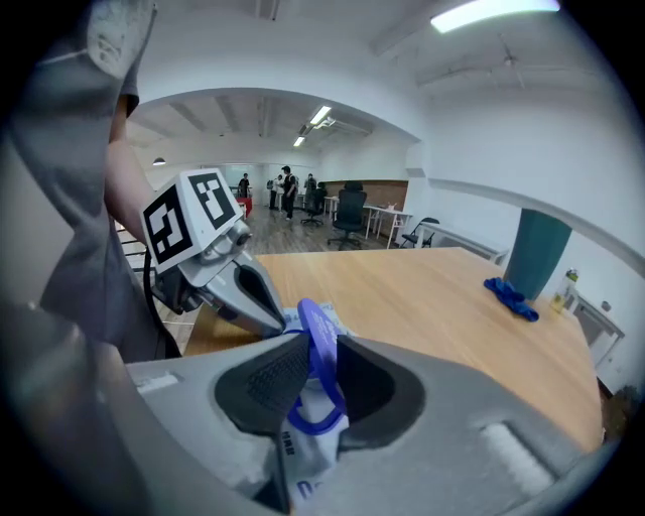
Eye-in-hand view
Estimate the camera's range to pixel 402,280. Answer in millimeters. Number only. 348
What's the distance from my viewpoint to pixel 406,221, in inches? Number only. 105.3
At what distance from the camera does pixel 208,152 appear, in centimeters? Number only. 387.2
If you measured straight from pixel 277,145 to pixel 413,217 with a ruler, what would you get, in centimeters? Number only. 527.5
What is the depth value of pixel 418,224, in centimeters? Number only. 245.7
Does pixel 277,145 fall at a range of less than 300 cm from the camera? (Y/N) N
